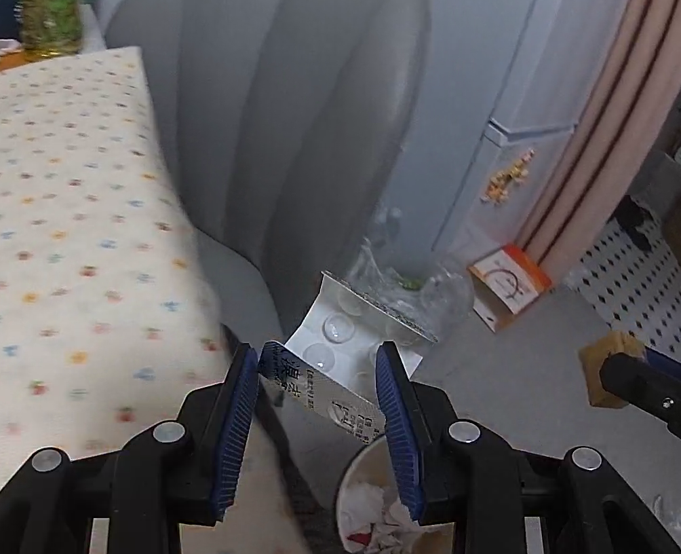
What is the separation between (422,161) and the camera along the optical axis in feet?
3.466

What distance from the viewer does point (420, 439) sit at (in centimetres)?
7.9

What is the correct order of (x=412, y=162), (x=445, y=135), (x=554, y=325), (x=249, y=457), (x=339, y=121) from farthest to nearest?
1. (x=554, y=325)
2. (x=412, y=162)
3. (x=445, y=135)
4. (x=339, y=121)
5. (x=249, y=457)

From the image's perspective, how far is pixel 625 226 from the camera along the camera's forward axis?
1.910m

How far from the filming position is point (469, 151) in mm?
927

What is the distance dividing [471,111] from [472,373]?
69.3 cm

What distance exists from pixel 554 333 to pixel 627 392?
1.282 metres

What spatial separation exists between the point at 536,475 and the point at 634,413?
1497 mm

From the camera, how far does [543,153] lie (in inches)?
40.27

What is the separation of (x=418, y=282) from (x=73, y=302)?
88.4cm

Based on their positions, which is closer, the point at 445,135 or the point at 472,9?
the point at 472,9

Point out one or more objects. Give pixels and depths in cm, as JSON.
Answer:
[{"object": "empty pill blister pack", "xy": [337, 352], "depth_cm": 13.4}, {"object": "grey chair", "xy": [287, 107], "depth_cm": 48.3}, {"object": "white trash bin", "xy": [374, 521], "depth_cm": 61.2}]

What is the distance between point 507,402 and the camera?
1066 mm

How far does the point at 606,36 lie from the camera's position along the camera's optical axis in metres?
0.817

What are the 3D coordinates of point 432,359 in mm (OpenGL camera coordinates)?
(253, -227, -1115)

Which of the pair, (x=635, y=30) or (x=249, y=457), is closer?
(x=249, y=457)

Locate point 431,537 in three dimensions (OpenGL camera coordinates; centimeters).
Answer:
(16.1, -44.3, -59.8)

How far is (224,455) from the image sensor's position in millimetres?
74
